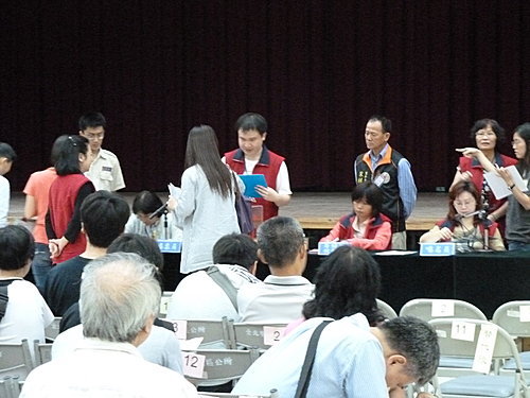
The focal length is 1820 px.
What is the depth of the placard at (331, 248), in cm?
1195.0
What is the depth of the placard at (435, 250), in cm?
1188.0
